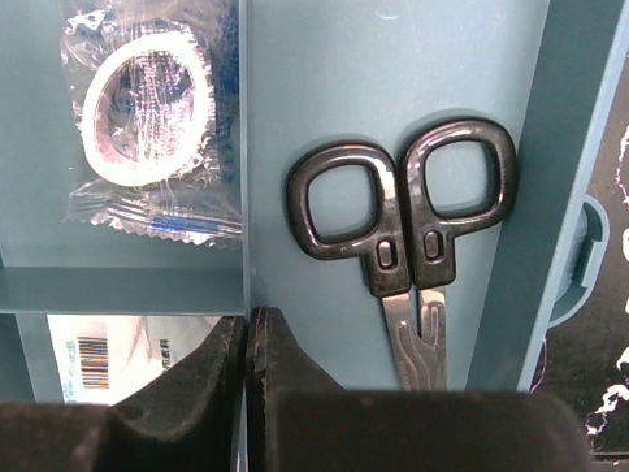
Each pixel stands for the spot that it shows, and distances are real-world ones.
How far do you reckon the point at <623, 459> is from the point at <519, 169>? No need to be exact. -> 29 centimeters
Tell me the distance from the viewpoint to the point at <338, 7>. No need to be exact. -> 13 centimeters
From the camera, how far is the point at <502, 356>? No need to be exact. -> 15 centimeters
